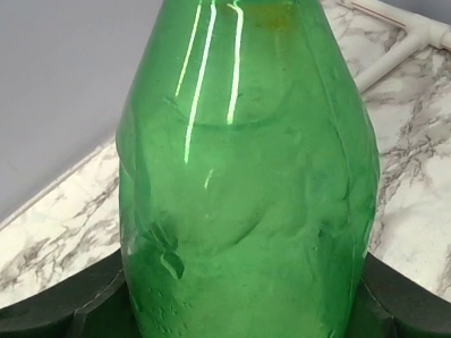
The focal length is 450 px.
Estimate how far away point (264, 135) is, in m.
0.070
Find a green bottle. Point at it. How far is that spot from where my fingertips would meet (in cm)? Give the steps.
Where the fingertips would meet: pixel (248, 230), depth ~ 14.9 cm
Green bottle: pixel (243, 202), depth ~ 7.2 cm
Ahead = object depth - fingertip depth = 7.2 - 14.9 = -7.7 cm
Right of the fingertips ~ 0.3 cm
Down from the fingertips ~ -1.4 cm
Distance = sqrt(ahead**2 + right**2 + down**2) = sqrt((-7.7)**2 + 0.3**2 + (-1.4)**2) = 7.8 cm
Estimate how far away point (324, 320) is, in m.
0.088
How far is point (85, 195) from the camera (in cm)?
63.9
